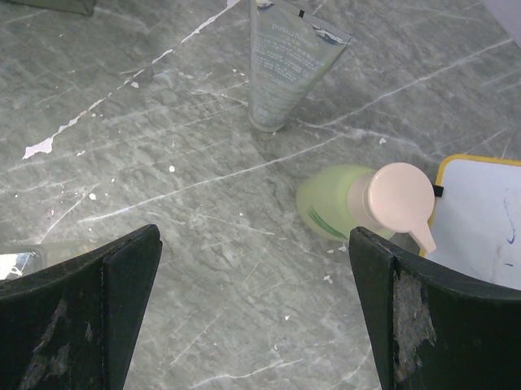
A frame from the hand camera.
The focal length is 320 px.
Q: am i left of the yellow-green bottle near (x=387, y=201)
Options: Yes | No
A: Yes
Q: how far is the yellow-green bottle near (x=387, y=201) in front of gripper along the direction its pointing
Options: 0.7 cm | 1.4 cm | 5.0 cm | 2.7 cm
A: 5.0 cm
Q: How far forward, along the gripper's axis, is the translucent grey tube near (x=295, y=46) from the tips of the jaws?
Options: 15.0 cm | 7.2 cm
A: 15.0 cm
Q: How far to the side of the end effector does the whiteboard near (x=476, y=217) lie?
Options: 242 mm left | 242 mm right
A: 242 mm right
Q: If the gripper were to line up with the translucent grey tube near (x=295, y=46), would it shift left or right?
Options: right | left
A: right
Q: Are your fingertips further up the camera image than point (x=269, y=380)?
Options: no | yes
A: yes
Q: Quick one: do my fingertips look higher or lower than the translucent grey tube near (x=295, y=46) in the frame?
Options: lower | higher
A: lower
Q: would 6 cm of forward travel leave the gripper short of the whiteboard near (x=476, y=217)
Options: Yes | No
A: Yes
